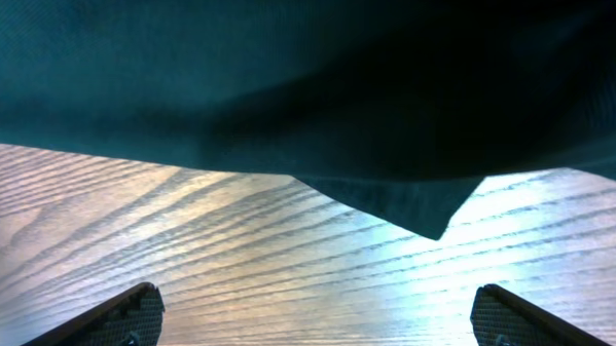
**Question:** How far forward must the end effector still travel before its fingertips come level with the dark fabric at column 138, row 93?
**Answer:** Roughly 63 millimeters.

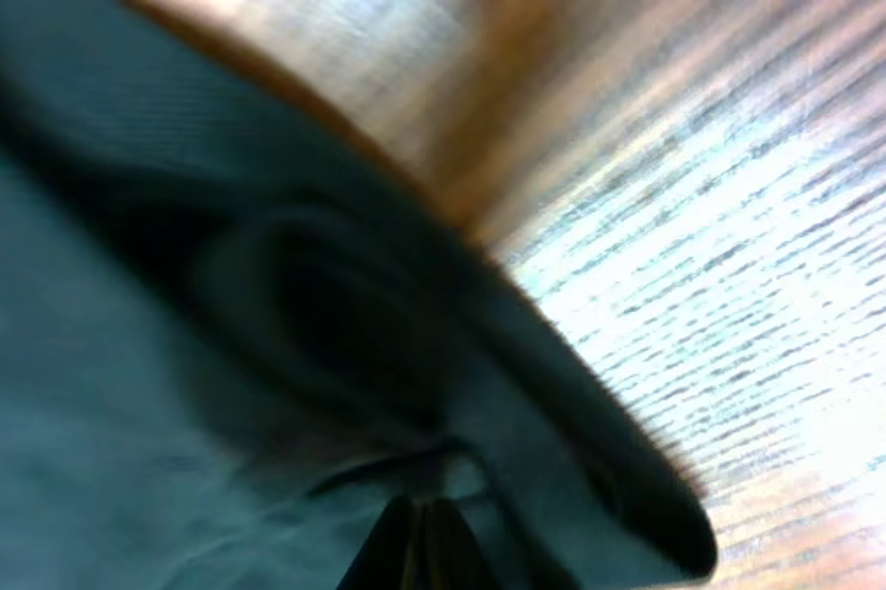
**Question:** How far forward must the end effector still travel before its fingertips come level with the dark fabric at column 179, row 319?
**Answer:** Roughly 13 millimeters.

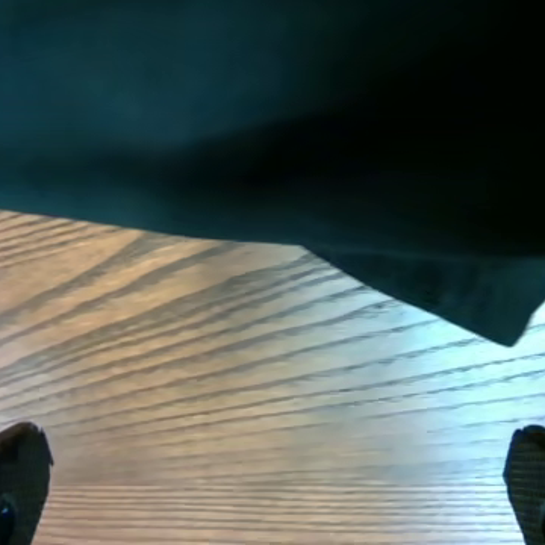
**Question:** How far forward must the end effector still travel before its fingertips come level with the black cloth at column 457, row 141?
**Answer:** Roughly 46 millimeters.

